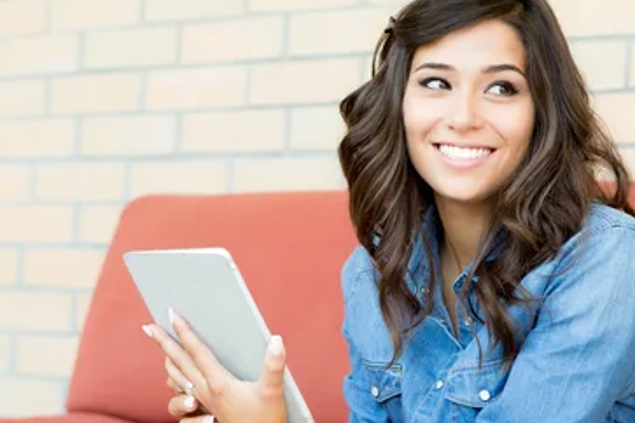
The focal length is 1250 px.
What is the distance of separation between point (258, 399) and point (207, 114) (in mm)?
1334

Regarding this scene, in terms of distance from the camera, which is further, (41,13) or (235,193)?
(41,13)

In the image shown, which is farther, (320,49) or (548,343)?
(320,49)

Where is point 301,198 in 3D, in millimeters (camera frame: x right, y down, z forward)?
(-27, -22, 2126)

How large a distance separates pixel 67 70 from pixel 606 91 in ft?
4.18

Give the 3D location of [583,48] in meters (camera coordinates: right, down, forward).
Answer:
(0.46, -0.29, 2.16)

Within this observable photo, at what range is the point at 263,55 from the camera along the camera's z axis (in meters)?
2.57

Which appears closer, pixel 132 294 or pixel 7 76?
pixel 132 294

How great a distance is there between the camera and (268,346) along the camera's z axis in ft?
4.35

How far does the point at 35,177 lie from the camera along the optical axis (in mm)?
2876

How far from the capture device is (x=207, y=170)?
2631mm

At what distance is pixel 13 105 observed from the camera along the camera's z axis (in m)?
2.91

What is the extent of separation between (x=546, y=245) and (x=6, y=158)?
5.84 ft

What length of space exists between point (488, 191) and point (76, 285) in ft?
4.91

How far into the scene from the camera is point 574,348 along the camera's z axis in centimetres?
135

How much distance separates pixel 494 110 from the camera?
1.50 meters

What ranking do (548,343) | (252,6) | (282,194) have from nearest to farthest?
(548,343) → (282,194) → (252,6)

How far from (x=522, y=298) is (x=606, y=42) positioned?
85 cm

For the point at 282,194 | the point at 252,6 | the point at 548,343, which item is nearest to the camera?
the point at 548,343

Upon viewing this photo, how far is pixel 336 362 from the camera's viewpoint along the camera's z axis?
1.95 m

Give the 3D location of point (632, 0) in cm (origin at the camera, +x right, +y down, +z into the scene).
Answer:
(54, -36, 212)

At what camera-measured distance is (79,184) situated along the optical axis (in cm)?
281

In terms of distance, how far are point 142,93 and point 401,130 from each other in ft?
3.97
